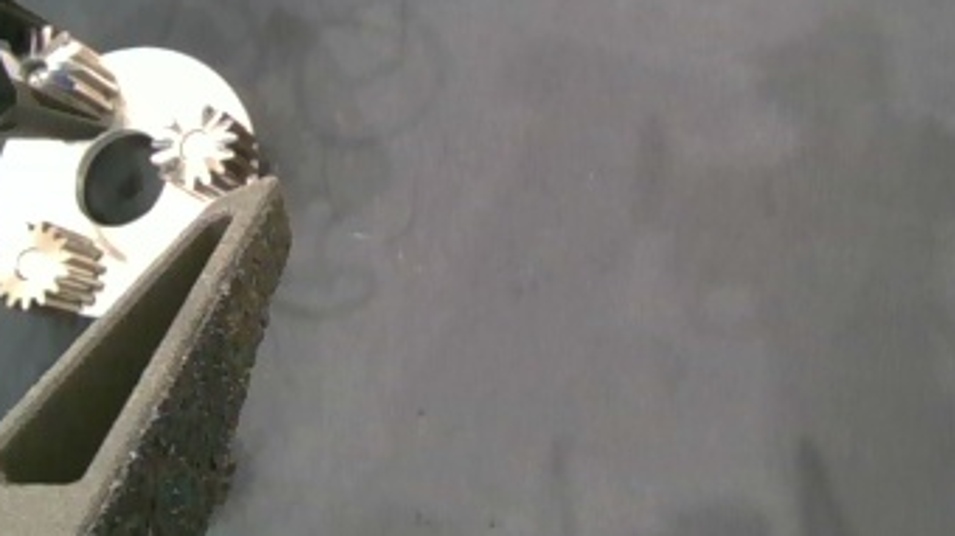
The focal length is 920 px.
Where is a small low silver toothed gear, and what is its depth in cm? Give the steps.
Location: (46, 265)
Endpoints: (44, 308), (49, 221)
Apparent span = √((49 - 44)² + (308 - 221)²) = 87 px
Physical span ≈ 4.1 cm
Depth = focal length · physical span / apparent span = 920 · 4.1 / 87 = 43.4 cm
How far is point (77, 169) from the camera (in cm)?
45.7
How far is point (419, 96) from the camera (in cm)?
44.8
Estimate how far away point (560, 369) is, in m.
0.407
